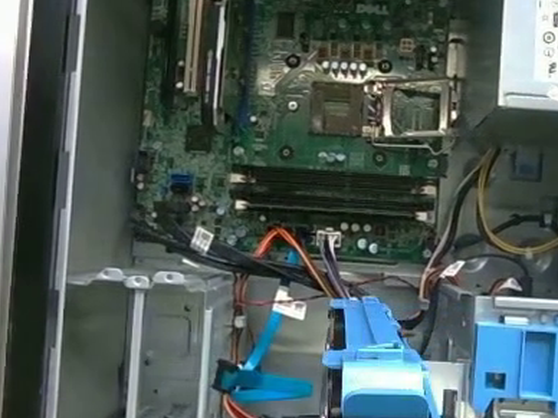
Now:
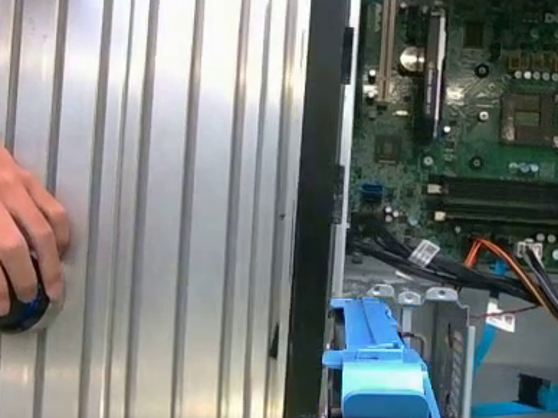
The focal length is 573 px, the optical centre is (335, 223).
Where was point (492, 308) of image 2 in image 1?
[281, 295]
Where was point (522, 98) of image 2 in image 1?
[332, 88]
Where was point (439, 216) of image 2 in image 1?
[239, 205]
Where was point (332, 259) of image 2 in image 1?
[57, 242]
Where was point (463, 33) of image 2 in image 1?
[275, 24]
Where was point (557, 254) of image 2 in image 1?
[362, 243]
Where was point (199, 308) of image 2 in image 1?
hidden
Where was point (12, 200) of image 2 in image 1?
out of view
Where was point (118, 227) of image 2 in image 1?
out of view
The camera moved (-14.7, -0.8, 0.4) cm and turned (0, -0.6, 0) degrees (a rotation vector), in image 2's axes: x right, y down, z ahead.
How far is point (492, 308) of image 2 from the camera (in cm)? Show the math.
Match in image 1: (281, 295)
Lens distortion: small
Without the rotation = (281, 295) rotated by (0, 0.6, 0) degrees = (287, 295)
Shift in x = 287 − 492 = -205 px
Pixels from centre = 287 − 335 = -48 px
Depth = (focal length × move right − pixels from centre × move ahead) / shift = (573 × (-14.7) − (-48) × 0.4) / (-205) = (-8423.1 − (-19.2)) / (-205) = -8403.9 / (-205) = 41.0 cm
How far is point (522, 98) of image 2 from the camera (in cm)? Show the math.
Match in image 1: (332, 88)
Lens distortion: small
Without the rotation = (332, 88) rotated by (0, 0.6, 0) degrees = (338, 88)
Shift in x = 338 − 522 = -184 px
Pixels from centre = 338 − 335 = 3 px
Depth = (focal length × move right − pixels from centre × move ahead) / shift = (573 × (-14.7) − 3 × 0.4) / (-184) = (-8423.1 − 1.2) / (-184) = -8424.3 / (-184) = 45.8 cm
